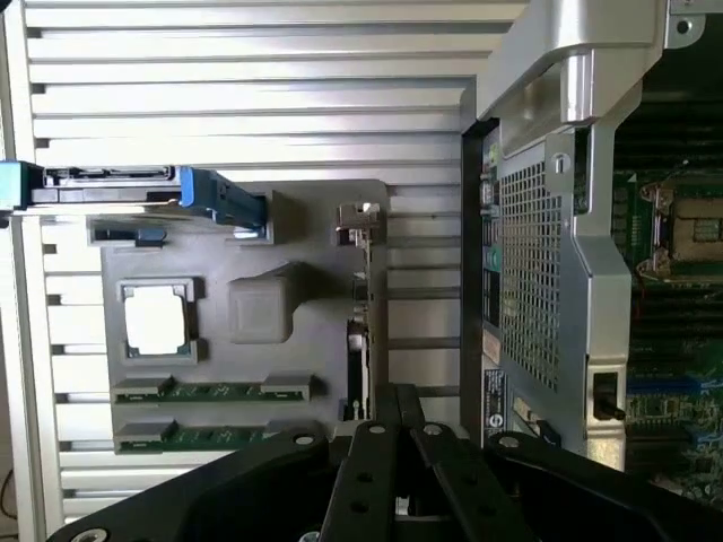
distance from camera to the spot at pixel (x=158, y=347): 329 mm
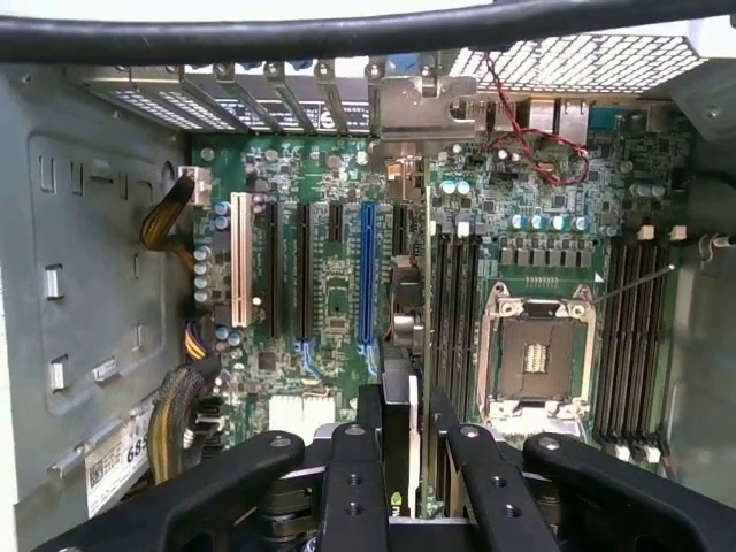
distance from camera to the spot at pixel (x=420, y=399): 140 mm
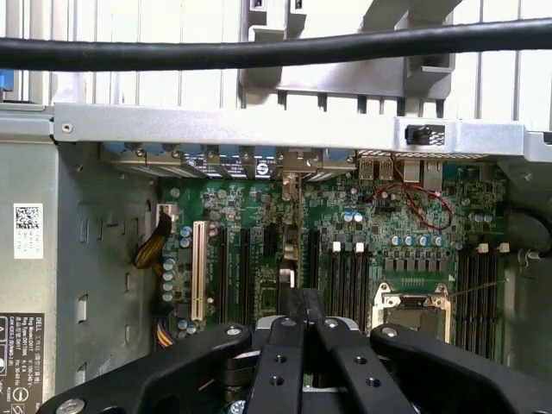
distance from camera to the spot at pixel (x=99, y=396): 74 mm
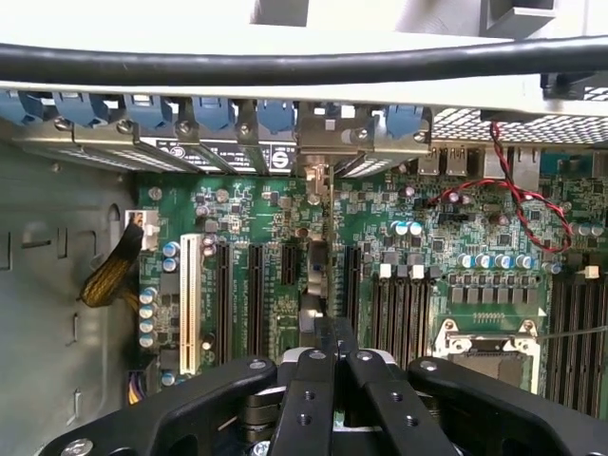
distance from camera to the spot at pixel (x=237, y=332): 241 mm
